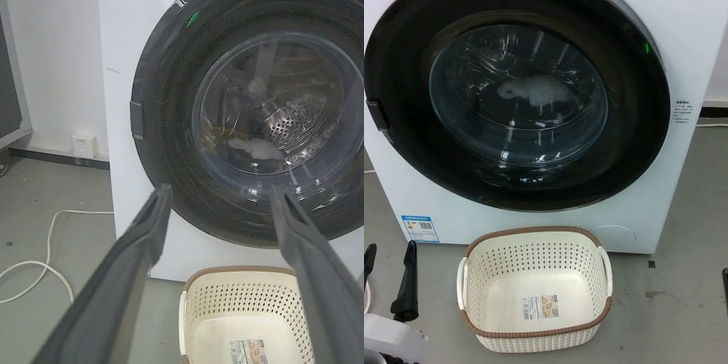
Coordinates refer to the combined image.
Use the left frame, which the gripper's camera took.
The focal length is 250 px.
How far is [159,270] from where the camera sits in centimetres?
65.9

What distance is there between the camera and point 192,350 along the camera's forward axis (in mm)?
535

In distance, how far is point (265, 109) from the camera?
1.434ft

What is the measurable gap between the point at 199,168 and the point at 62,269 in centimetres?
51.7

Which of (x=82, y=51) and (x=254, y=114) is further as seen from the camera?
(x=82, y=51)

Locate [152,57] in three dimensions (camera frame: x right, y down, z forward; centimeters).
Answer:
(-4.4, -18.4, 37.2)

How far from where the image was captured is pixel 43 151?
123.2 centimetres

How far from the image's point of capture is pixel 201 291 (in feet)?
1.867

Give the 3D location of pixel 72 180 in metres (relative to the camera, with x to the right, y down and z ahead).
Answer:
(-0.454, -0.007, 1.130)

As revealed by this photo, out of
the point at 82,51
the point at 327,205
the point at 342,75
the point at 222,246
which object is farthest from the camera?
the point at 82,51

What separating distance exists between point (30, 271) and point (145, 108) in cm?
59.3

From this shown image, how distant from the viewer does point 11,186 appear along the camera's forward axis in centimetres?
107.7

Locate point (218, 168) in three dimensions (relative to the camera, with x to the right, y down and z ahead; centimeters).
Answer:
(7.5, -2.7, 51.2)

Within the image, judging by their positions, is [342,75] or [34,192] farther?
[34,192]

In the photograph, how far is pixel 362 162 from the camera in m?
0.385

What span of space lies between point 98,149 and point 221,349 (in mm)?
926

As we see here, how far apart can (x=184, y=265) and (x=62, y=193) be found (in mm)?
643

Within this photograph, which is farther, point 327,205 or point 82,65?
point 82,65

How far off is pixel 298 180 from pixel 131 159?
0.332 meters

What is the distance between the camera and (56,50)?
3.183 feet

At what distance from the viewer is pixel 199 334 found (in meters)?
0.580

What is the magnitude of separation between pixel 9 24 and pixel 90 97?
0.347 metres

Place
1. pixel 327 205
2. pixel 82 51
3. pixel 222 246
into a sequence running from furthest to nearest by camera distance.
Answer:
pixel 82 51 > pixel 222 246 > pixel 327 205
